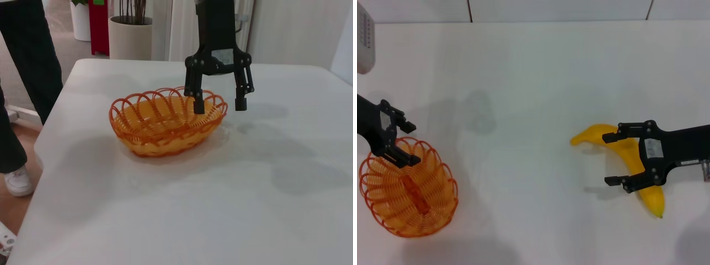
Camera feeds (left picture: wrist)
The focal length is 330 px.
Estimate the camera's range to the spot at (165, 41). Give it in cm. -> Around 203.5 cm.
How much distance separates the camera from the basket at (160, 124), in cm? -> Around 51.1 cm.
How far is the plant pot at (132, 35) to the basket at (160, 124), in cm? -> Around 192.2 cm.
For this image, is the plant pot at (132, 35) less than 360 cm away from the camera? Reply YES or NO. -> YES.
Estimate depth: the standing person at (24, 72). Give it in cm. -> Around 125.2 cm.
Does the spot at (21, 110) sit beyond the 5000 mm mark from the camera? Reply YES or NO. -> NO.
